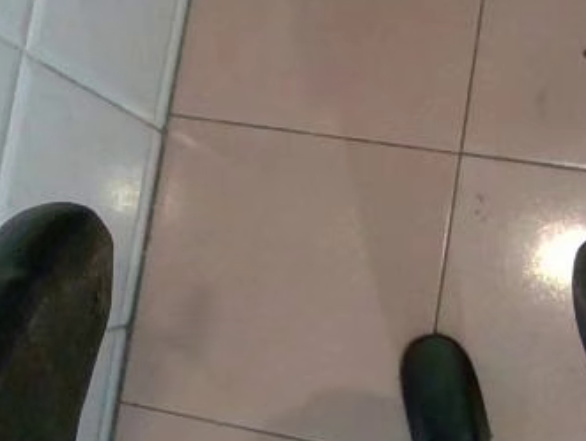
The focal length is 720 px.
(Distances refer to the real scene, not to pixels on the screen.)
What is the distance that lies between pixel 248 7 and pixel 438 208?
0.276m

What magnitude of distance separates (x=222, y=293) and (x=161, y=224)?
0.091 m

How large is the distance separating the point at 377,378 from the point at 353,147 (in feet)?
0.719

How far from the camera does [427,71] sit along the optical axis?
688 mm

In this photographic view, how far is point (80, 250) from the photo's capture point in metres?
0.089

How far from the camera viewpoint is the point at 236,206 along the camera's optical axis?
71.6cm

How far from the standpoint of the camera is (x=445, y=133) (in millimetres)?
683

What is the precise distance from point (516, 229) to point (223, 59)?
1.080ft

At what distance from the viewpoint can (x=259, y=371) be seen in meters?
0.696

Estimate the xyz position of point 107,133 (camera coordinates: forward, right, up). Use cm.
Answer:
(58.5, -15.0, 7.1)

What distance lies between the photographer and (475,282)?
2.191 feet

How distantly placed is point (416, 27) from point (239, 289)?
30.7 centimetres

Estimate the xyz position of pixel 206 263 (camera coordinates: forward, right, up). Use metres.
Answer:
(0.715, -0.085, -0.041)

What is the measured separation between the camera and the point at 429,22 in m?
0.691

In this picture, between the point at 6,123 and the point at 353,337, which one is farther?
the point at 353,337

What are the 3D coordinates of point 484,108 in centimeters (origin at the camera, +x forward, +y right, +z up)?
(67.7, 18.1, 10.6)

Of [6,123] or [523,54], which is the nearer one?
[6,123]

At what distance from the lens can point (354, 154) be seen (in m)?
0.697

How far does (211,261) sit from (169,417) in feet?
0.514

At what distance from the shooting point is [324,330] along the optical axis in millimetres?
687

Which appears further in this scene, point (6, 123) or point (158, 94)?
point (158, 94)
